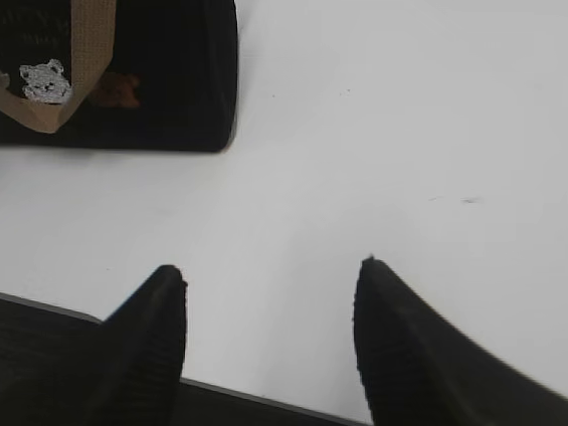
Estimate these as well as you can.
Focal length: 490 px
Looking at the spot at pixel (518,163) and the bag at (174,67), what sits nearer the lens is the bag at (174,67).
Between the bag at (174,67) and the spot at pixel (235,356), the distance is 0.20 meters.
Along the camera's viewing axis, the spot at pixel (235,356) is 0.32 meters out.
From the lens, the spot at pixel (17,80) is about 0.35 meters away.
